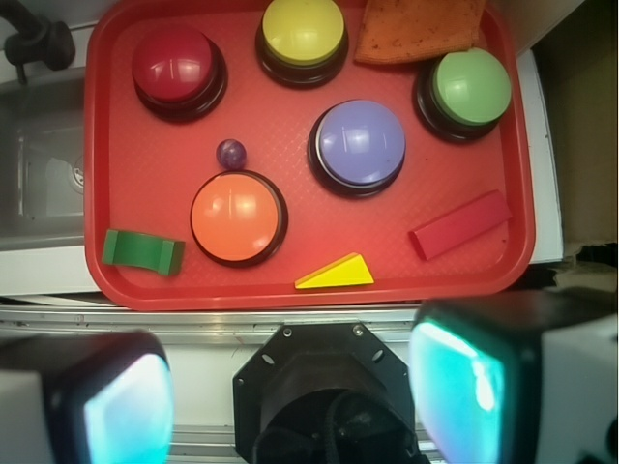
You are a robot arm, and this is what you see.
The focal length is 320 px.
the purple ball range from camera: 267 mm
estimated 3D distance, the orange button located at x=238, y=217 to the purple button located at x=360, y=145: 116 mm
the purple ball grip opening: 24 mm
